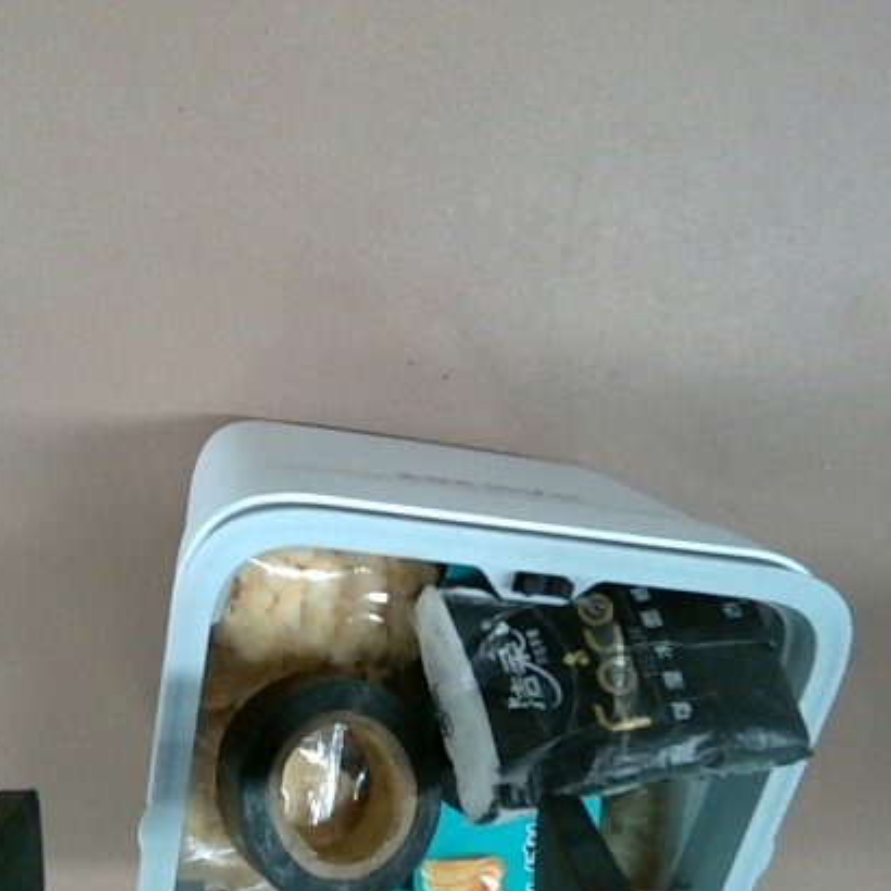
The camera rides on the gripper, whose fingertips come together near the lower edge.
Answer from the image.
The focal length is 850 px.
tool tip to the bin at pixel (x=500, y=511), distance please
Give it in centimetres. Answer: About 7.9 cm.
